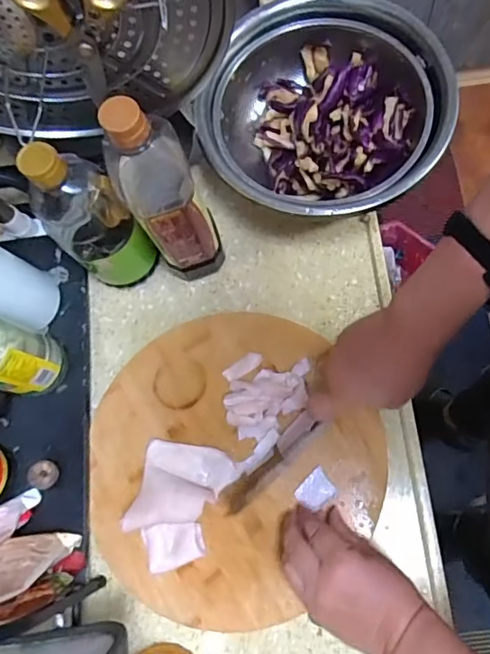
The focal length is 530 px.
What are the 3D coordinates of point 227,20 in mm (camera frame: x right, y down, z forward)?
(-12, -279, 471)

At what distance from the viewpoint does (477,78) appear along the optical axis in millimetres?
1623

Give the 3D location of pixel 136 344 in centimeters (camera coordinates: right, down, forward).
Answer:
(-12.2, 1.7, 65.6)

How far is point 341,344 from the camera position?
1.556 feet

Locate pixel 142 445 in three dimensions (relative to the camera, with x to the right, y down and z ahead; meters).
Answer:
(-0.105, 0.126, 0.605)

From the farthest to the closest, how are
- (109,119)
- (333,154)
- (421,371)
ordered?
(333,154) → (421,371) → (109,119)

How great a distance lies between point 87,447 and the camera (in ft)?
1.985

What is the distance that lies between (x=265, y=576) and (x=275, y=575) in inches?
0.41

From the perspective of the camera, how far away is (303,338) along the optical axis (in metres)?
0.609

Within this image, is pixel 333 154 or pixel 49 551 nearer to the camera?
pixel 49 551

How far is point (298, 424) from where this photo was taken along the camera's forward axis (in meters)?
0.573

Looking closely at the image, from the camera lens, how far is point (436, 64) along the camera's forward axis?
57.4 centimetres

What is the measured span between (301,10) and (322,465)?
542 millimetres

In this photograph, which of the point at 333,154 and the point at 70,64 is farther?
the point at 333,154

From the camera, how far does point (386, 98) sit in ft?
2.068

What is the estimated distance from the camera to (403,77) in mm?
618

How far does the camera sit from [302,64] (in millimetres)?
671

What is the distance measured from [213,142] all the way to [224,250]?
0.135 m

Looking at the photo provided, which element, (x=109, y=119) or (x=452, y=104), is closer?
(x=109, y=119)

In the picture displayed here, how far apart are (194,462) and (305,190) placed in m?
0.343

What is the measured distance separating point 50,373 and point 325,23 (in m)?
0.523

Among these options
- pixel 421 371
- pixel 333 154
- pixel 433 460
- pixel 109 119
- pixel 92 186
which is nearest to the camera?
pixel 109 119

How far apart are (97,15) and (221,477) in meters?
0.439
